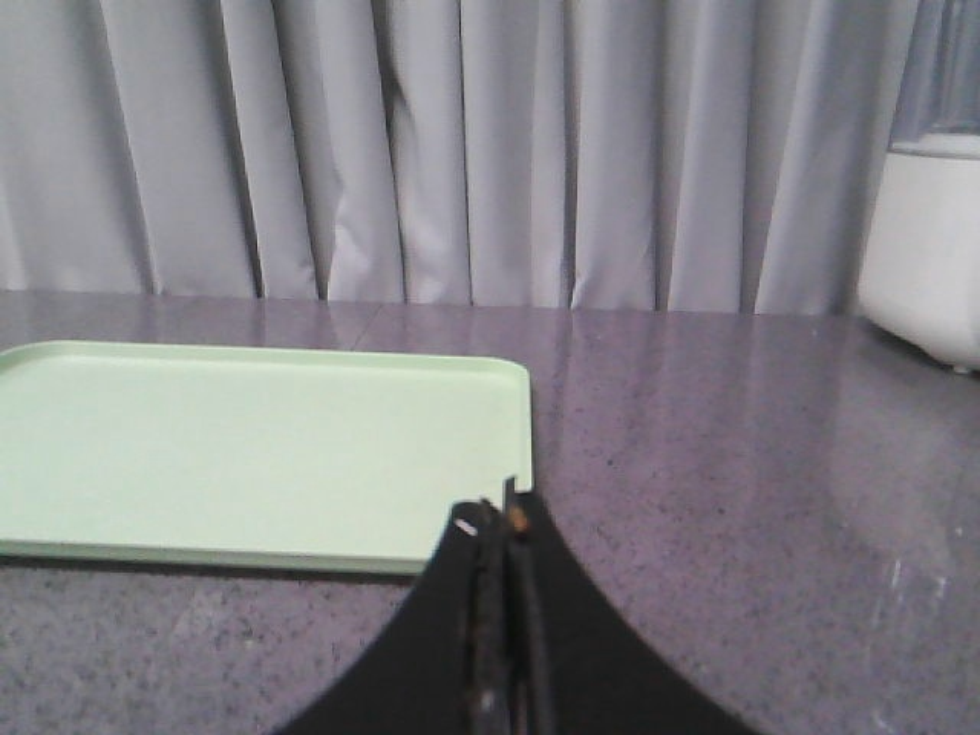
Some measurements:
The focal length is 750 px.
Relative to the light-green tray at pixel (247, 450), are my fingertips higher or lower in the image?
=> lower
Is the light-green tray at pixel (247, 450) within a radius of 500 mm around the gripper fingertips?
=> yes
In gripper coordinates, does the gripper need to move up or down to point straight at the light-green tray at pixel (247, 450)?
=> down
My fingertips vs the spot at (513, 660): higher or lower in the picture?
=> higher
